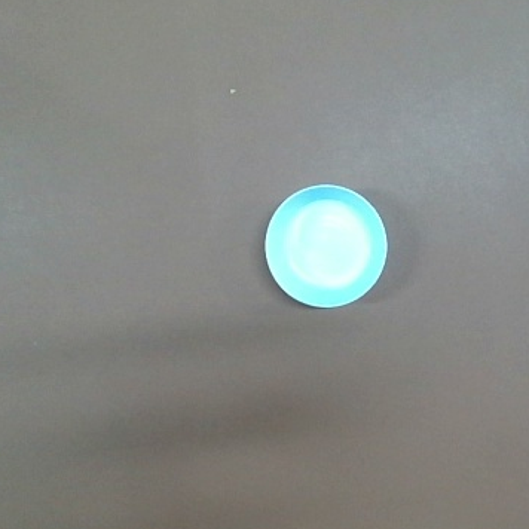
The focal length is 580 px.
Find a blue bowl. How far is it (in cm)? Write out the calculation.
Position in the image: (327, 247)
Edge pixels: (265, 246), (388, 246)
Span in the image = 388 - 265 = 123 px
True span ≈ 12.2 cm
Distance = focal length · true span / span in the image = 580 · 12.2 / 123 = 57.5 cm
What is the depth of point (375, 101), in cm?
57.1
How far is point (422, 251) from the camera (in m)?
0.602
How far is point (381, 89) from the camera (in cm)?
56.9
